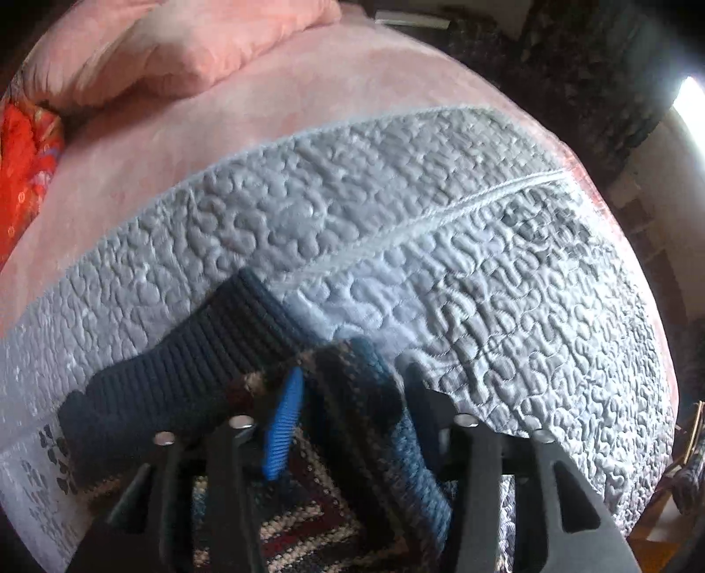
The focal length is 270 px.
Compute the depth of pixel (387, 246) in camera coordinates. Answer in cm. Answer in a sentence. Answer: From the viewpoint of this photo, pixel (387, 246) is 21.5 cm away.
Estimate how far from the lens pixel (481, 231) is. Answer in cm. Answer in a sentence. Answer: From the viewpoint of this photo, pixel (481, 231) is 23.3 cm away.
What's the depth of the dark ribbed hem seen at (185, 357) in this frame? Answer in cm. Answer in a sentence. Answer: From the look of it, the dark ribbed hem seen at (185, 357) is 16.4 cm from the camera.
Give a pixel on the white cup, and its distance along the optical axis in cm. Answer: I can't find the white cup in this picture.
